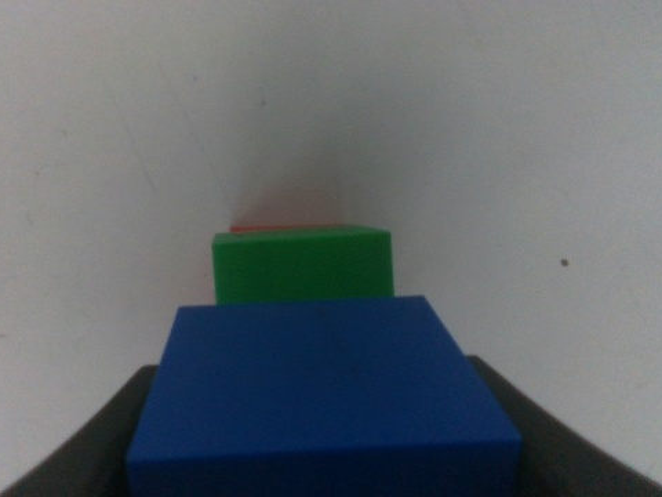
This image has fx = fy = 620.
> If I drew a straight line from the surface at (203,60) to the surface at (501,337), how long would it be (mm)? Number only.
172
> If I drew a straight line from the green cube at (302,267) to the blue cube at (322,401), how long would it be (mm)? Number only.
64
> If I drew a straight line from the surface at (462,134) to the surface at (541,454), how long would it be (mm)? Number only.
201
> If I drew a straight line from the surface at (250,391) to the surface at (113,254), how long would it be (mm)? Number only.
166
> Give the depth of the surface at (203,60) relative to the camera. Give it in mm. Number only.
250
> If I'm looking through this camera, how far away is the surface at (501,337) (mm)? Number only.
278
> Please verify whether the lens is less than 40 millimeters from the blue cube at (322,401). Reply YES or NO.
NO
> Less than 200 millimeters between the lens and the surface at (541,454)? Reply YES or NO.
YES
